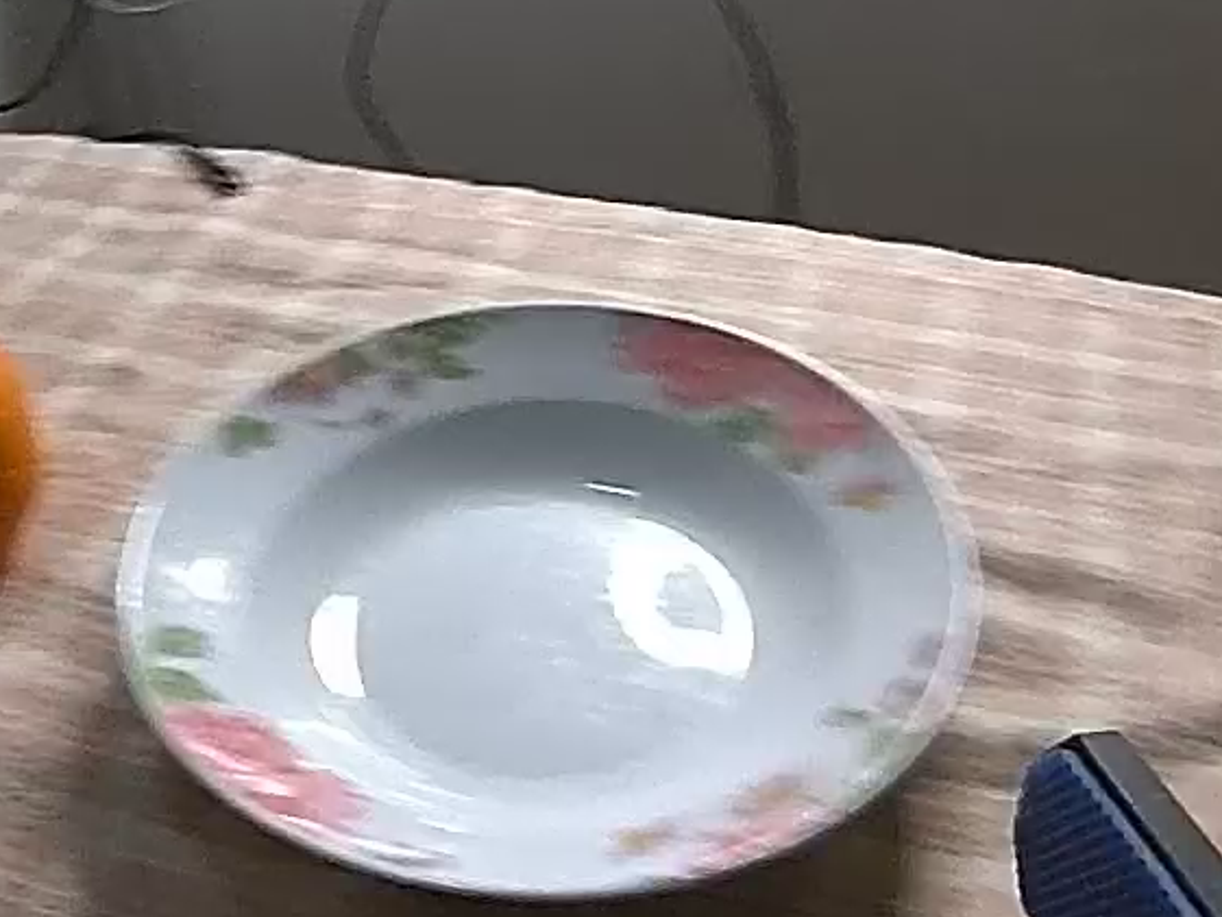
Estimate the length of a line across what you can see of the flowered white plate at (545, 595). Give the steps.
Real size ≈ 17.8 cm
Opposite edges: (114, 602), (979, 602)
Size in the image = 979 − 114 = 865 px
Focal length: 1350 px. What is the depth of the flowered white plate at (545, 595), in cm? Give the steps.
Distance from the camera = focal length × real size / size in the image = 1350 × 17.8 / 865 = 27.8 cm
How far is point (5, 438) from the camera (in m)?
0.311
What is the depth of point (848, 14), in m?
0.650
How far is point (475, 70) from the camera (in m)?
0.732
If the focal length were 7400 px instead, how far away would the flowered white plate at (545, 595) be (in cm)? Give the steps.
Distance from the camera = focal length × real size / size in the image = 7400 × 17.8 / 865 = 152.3 cm
